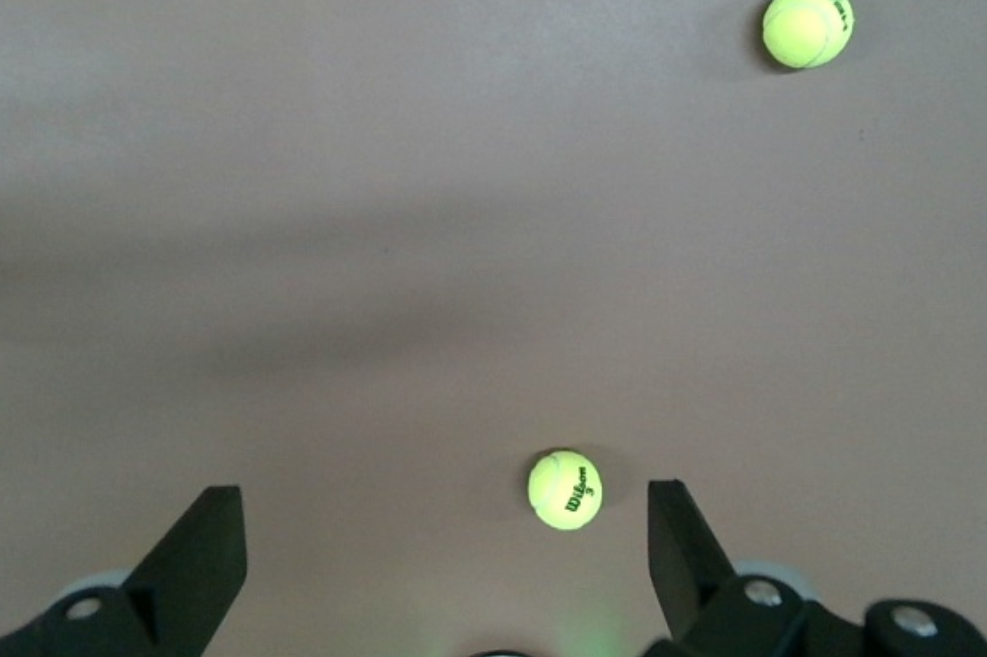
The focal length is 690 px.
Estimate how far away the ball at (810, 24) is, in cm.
51.0
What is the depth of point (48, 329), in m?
0.644
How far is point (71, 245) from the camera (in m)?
0.627
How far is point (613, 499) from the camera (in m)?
0.677
